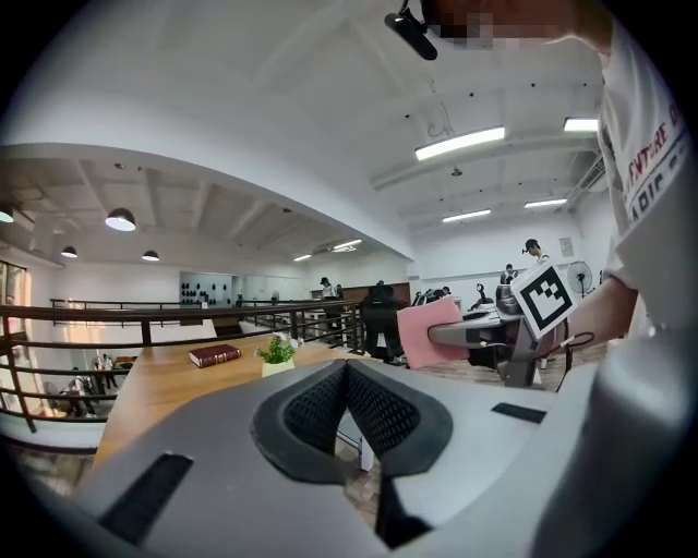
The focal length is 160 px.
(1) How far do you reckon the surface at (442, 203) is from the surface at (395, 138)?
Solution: Somewhere around 8.2 feet.
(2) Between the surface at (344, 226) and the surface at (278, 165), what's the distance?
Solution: Best guess: 4.0 feet.
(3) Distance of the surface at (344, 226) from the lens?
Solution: Maybe 7.8 feet.
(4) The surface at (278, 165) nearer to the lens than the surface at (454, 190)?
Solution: yes
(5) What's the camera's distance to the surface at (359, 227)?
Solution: Approximately 8.6 feet.
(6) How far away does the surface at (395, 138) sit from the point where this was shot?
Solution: Depth: 7.1 feet.
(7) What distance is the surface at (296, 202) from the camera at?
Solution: 5.4 feet or so.
